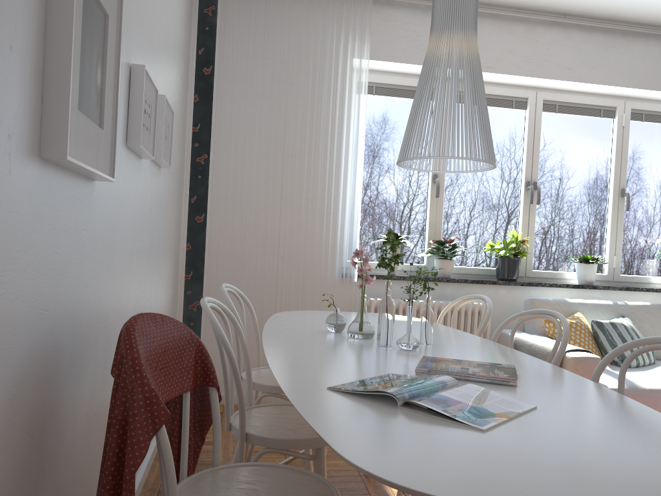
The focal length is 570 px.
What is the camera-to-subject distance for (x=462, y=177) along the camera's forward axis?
4.43 metres

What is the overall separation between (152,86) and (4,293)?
4.26 feet

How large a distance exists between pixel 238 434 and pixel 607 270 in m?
3.78

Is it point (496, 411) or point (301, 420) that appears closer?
point (496, 411)

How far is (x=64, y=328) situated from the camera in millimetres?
1323

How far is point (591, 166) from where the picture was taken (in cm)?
460

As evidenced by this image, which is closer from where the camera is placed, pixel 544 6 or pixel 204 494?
pixel 204 494

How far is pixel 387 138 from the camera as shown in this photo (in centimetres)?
433

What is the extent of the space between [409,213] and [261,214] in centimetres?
119

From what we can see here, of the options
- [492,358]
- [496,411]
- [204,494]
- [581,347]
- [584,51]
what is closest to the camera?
[496,411]

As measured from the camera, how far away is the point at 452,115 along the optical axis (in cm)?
180

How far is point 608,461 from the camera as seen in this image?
0.98 m

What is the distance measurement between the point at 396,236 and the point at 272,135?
111 centimetres

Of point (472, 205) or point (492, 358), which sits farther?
point (472, 205)

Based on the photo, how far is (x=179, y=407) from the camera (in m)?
1.53

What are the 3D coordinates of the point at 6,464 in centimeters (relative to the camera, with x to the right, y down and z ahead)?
(-58, 37, 102)

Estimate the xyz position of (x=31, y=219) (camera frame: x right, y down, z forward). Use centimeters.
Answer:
(-57, -7, 108)

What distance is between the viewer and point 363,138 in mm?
3955

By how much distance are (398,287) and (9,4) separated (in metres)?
3.40

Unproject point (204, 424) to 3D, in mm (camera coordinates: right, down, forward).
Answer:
(-351, 465, 1598)

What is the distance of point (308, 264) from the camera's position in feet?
12.9

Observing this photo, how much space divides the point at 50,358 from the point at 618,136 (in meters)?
4.59

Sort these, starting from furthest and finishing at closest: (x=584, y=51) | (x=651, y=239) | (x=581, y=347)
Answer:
(x=651, y=239)
(x=584, y=51)
(x=581, y=347)
